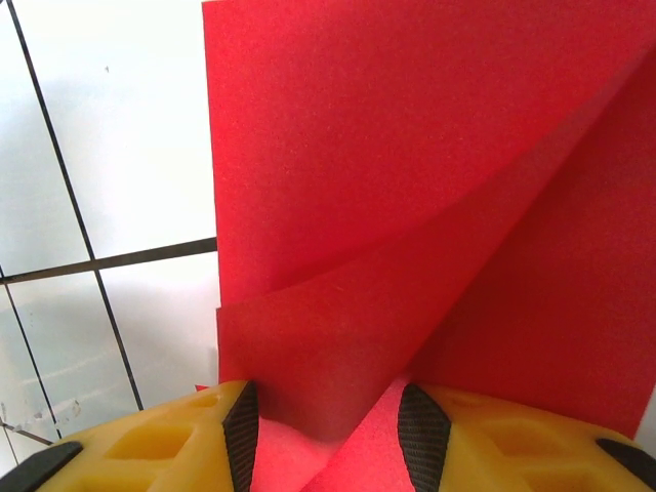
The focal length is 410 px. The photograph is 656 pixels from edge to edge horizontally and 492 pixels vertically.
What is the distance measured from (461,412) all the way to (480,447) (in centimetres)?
1.0

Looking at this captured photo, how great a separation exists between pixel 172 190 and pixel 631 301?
10.2 centimetres

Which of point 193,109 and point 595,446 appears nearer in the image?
point 595,446

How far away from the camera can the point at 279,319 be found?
0.292 ft

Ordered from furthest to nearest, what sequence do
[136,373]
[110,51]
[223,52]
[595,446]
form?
[136,373] > [110,51] > [223,52] > [595,446]

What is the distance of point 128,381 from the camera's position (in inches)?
5.87

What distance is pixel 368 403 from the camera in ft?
0.285

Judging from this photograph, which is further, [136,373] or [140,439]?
[136,373]

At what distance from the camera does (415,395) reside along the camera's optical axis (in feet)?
0.273

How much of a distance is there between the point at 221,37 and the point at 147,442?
0.265 feet

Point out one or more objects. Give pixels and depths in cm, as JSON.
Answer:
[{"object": "sheet", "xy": [410, 154], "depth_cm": 7.0}]

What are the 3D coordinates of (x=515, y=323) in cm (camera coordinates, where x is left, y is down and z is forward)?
(-3.2, 1.3, 7.0)

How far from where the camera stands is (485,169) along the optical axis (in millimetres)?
65

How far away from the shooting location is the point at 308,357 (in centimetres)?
8.7

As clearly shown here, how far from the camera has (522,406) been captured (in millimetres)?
73

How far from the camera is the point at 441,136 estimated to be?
0.067 m

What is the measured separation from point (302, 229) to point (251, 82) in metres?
0.032

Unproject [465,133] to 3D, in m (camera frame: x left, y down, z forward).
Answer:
(-0.022, -0.019, 0.065)
